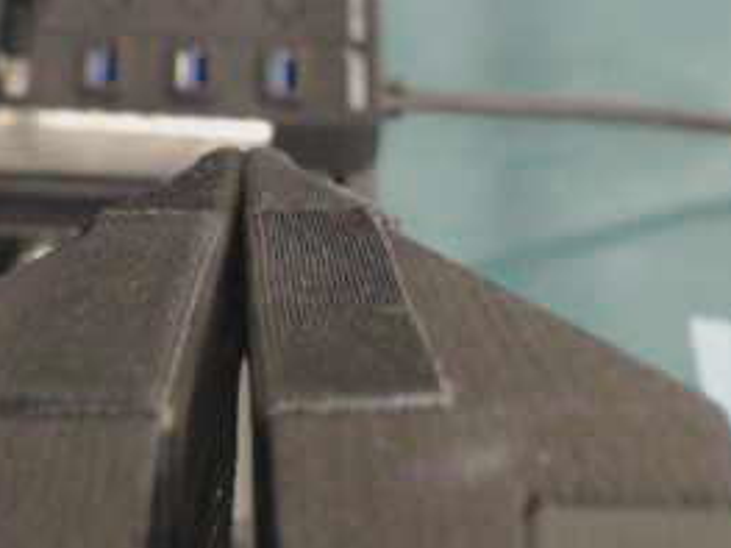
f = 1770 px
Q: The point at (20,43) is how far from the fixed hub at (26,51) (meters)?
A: 0.003 meters
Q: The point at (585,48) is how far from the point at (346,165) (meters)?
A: 0.102 meters
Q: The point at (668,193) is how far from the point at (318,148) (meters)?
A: 0.104 meters
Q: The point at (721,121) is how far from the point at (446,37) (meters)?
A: 0.076 meters
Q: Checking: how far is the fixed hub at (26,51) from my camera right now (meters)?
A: 0.383 meters
